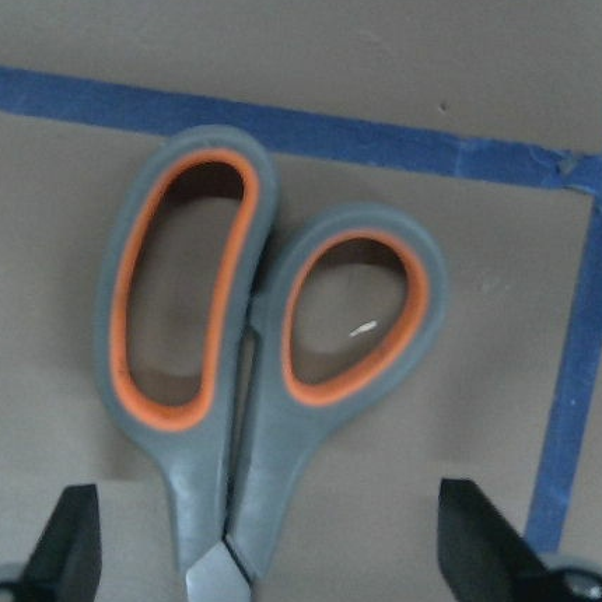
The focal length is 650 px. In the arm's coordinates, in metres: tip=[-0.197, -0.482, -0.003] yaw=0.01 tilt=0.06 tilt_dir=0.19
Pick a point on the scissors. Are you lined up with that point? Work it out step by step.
Scissors: pixel (228, 515)
Spot straight below the gripper: (264, 506)
Gap right in the picture ≈ -0.009 m
Gap up in the picture ≈ -0.002 m
Picture right, in the arm's axes = (cos(yaw), sin(yaw)) = (cos(0.01), sin(0.01)) = (1.000, 0.010)
Picture up, in the arm's axes = (-sin(yaw), cos(yaw)) = (-0.010, 1.000)
Move = gap right · picture right + gap up · picture up = -0.009 · (1.000, 0.010) + (-0.002) · (-0.010, 1.000) = (-0.009, -0.002) m
Target = tip + move = (-0.197, -0.482) + (-0.009, -0.002) = (-0.206, -0.484) m
Distance to move = √((-0.009)² + (-0.002)²) = 0.009 m
Lined up (within 0.02 m)? 0.009 < 0.02, so yes
